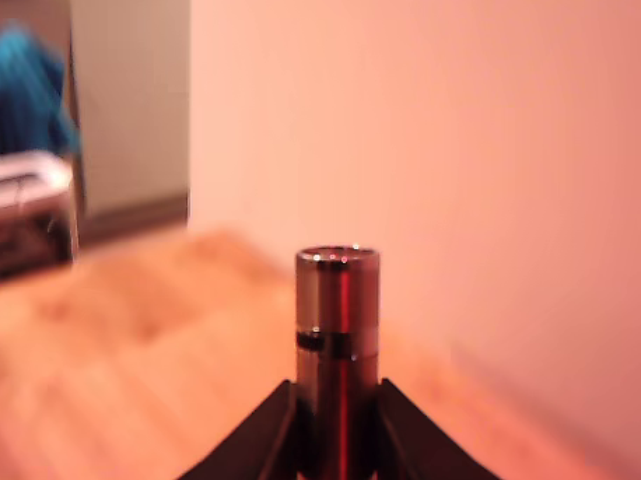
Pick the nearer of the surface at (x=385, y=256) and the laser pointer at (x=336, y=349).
the laser pointer at (x=336, y=349)
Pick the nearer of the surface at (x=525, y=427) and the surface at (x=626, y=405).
the surface at (x=525, y=427)
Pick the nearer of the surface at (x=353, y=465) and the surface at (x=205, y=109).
the surface at (x=353, y=465)
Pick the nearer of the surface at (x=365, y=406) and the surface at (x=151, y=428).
the surface at (x=365, y=406)
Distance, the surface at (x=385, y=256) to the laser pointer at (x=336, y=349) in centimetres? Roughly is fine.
55 centimetres
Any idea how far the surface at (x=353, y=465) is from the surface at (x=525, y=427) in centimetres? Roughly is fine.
34 centimetres
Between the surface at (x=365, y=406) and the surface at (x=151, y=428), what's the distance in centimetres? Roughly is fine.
30 centimetres
